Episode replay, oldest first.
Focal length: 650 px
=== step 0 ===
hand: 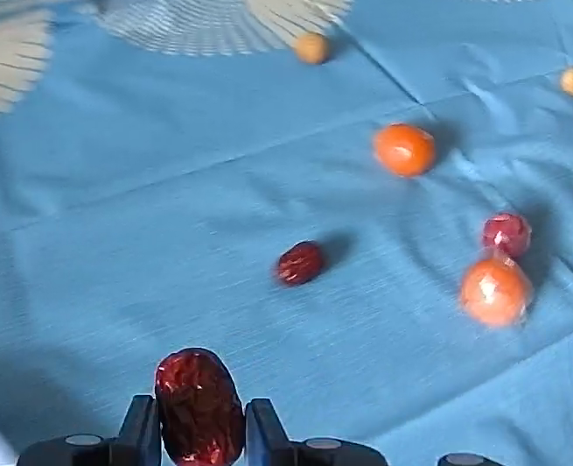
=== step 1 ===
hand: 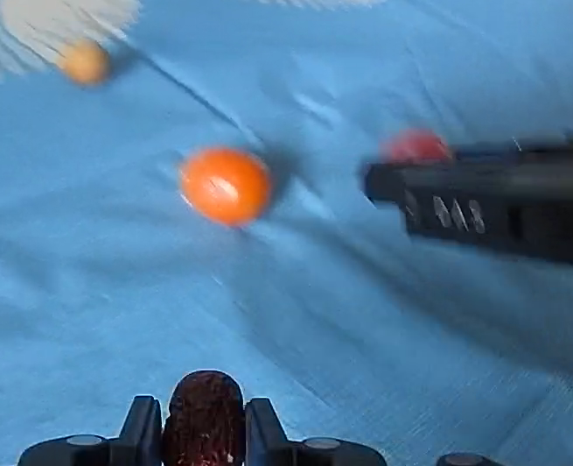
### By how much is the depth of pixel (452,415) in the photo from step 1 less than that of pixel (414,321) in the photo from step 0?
12.8 centimeters

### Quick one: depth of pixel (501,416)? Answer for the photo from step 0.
approximately 32.7 centimeters

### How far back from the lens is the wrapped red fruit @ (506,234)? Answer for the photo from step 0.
approximately 38.6 centimeters

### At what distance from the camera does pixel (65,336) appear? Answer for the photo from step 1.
approximately 23.0 centimeters

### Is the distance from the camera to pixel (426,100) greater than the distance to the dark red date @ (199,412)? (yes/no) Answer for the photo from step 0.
yes

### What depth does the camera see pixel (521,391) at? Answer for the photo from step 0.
approximately 33.8 centimeters

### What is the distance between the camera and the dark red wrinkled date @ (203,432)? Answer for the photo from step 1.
approximately 13.1 centimeters

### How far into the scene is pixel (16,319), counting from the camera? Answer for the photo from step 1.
approximately 23.0 centimeters

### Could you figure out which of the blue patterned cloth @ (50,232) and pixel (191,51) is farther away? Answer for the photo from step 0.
pixel (191,51)

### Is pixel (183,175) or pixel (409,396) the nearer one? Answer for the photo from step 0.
pixel (409,396)

